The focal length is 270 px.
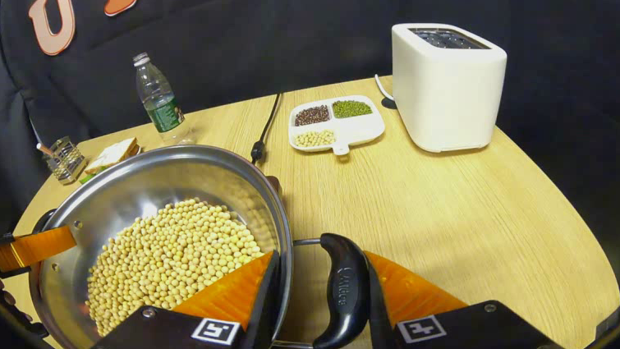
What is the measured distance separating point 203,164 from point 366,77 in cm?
55.4

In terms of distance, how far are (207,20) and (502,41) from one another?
824 millimetres

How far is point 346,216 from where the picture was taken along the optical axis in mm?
302

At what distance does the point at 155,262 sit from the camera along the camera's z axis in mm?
205

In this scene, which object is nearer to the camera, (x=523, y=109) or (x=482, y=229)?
(x=482, y=229)

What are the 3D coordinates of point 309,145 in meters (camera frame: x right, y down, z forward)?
(-0.001, -0.050, 0.404)

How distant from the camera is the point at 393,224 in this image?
0.912 feet

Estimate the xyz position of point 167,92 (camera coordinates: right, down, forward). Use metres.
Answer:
(-0.266, -0.162, 0.410)

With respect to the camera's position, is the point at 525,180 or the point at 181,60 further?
the point at 181,60

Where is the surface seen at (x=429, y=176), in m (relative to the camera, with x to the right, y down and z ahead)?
(0.155, 0.007, 0.316)

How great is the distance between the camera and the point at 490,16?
46.0 centimetres

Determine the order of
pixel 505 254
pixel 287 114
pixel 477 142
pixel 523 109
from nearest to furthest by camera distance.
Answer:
pixel 505 254 → pixel 477 142 → pixel 287 114 → pixel 523 109

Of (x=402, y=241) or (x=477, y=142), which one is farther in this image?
(x=477, y=142)

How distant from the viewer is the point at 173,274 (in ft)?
0.630

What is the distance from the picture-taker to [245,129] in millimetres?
509

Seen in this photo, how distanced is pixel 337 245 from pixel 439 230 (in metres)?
0.174

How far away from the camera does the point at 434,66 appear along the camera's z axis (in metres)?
0.244

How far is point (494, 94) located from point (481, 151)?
10.6 centimetres

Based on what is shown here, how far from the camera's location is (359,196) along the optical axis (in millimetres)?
319

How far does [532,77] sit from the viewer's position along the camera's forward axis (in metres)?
0.486

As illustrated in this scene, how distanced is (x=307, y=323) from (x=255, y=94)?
627mm

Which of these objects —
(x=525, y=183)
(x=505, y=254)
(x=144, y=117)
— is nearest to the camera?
(x=505, y=254)

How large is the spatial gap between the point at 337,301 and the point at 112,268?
238 millimetres
